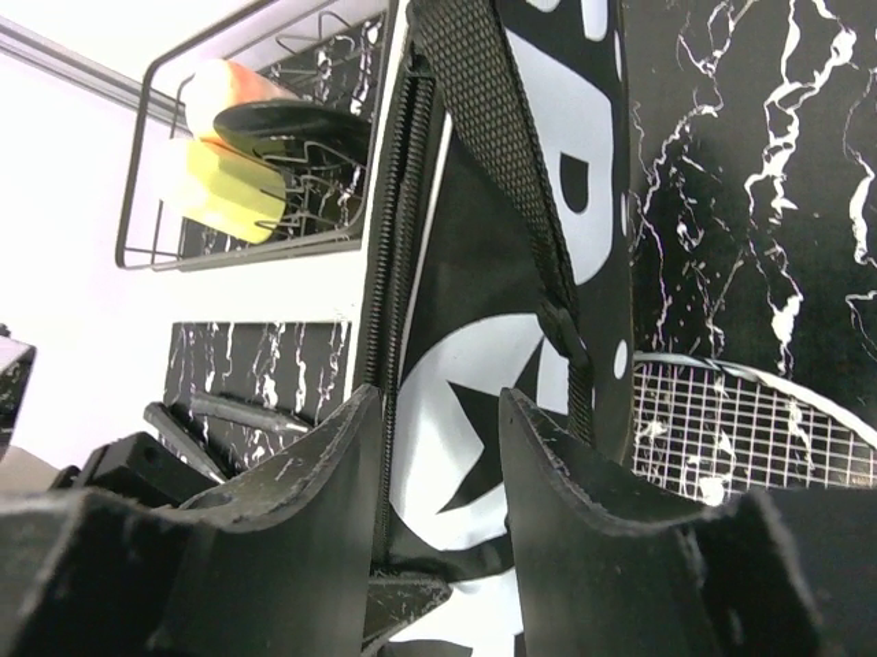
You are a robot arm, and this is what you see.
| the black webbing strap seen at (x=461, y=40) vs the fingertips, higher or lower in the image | Higher |
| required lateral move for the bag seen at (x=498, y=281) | Right |
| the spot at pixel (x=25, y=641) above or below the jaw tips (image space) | Below |
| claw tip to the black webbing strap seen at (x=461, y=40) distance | 0.092 meters |
